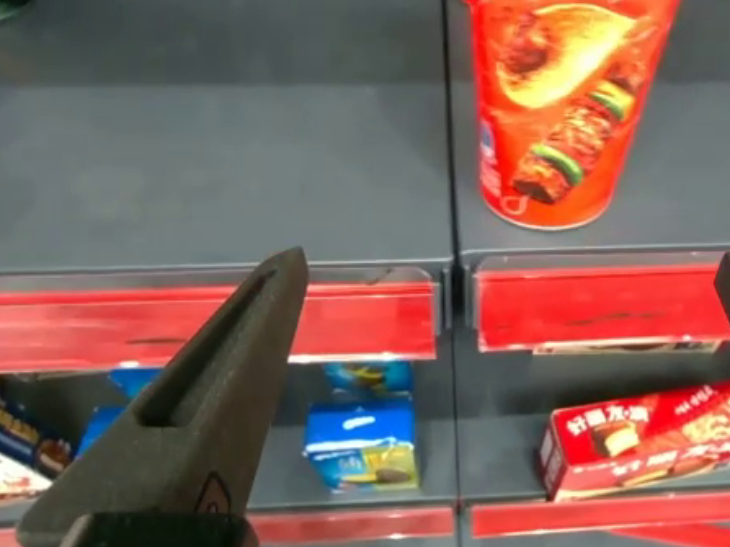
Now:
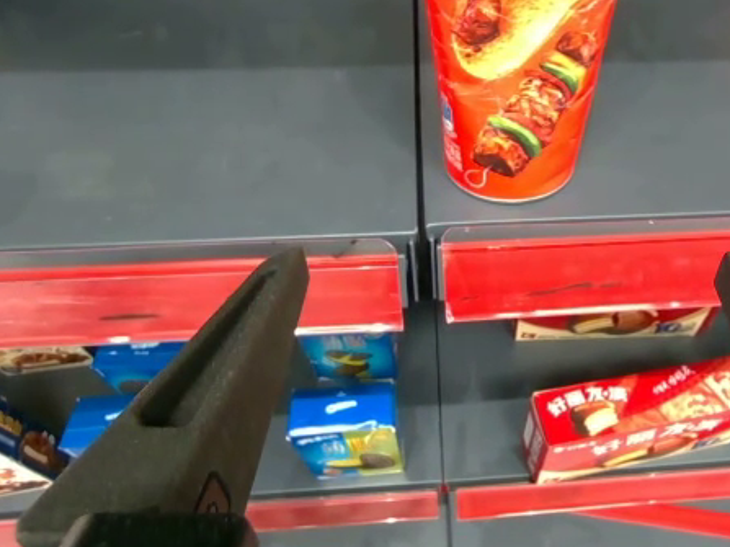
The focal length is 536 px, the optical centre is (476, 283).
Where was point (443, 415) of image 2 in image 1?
[459, 430]
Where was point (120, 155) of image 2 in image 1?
[148, 173]
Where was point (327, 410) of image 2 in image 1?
[345, 426]
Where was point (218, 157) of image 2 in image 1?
[247, 176]
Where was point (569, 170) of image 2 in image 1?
[607, 197]
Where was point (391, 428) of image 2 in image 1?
[409, 445]
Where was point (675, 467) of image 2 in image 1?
[695, 488]
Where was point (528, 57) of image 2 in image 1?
[575, 86]
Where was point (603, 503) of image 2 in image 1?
[621, 523]
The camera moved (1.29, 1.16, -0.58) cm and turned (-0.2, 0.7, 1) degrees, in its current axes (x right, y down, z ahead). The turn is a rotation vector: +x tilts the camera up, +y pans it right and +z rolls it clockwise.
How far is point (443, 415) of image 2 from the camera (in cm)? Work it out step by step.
In image 1: (459, 430)
Lens distortion: small
With the camera's turn undone = (459, 430) rotated by (0.2, -0.7, -1) degrees = (455, 428)
Shift in y = 428 - 415 = 13 px
Pixels from centre = 428 - 283 = 145 px
Depth = (focal length × move down - pixels from centre × move ahead) / shift = (536 × 1.16 - 145 × (-0.58)) / 13 = (621.76 - (-84.1)) / 13 = 705.86 / 13 = 54.3 cm
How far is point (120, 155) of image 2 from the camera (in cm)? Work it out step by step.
In image 1: (148, 173)
Lens distortion: small
With the camera's turn undone = (148, 173) rotated by (0.2, -0.7, -1) degrees = (137, 176)
Shift in y = 176 - 155 = 21 px
Pixels from centre = 176 - 283 = -107 px
Depth = (focal length × move down - pixels from centre × move ahead) / shift = (536 × 1.16 - (-107) × (-0.58)) / 21 = (621.76 - 62.06) / 21 = 559.7 / 21 = 26.7 cm
